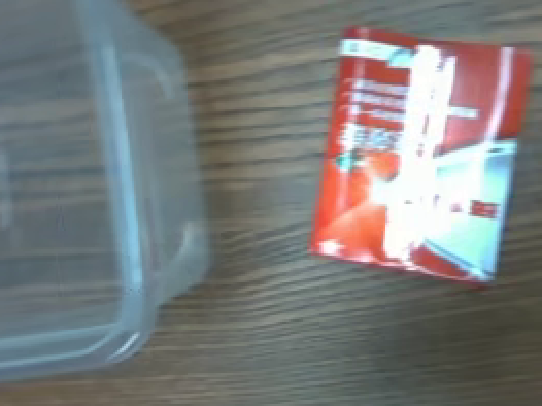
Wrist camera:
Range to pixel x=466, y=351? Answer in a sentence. The depth is 27.2 cm.
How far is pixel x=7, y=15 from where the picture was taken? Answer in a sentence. The depth is 31.4 cm.
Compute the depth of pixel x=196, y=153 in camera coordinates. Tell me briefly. Roughly 29.6 cm from the viewpoint.
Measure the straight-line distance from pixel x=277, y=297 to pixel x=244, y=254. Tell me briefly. Just about 2.4 cm.
